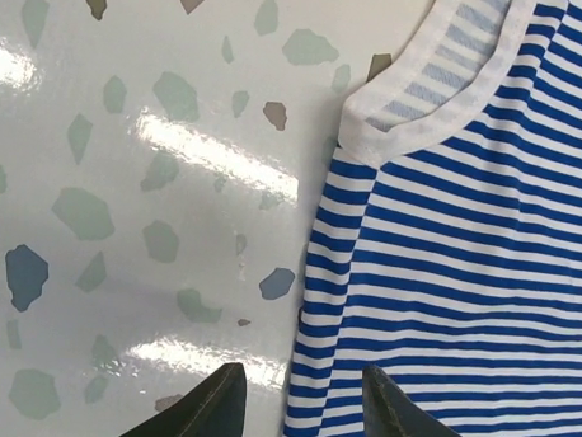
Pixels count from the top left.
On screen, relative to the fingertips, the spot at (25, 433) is lower.
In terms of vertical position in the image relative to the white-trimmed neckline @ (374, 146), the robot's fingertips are further down.
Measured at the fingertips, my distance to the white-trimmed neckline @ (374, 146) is 4.2 in.
